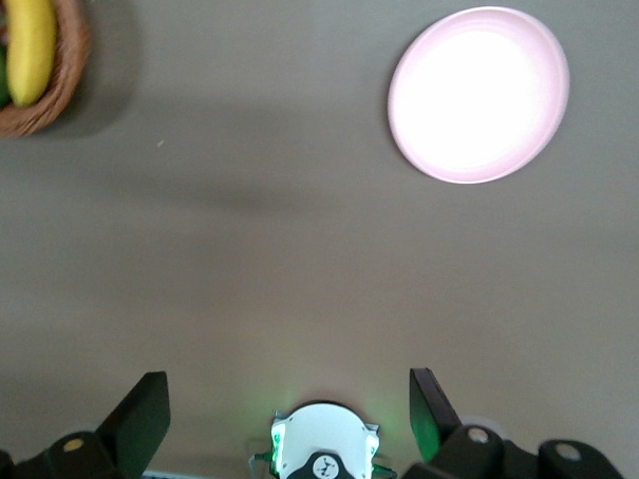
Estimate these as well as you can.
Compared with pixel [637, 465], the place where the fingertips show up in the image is higher.
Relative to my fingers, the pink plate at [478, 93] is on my right.
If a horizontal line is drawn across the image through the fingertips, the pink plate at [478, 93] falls above it.
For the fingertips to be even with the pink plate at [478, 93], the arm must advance 34cm.
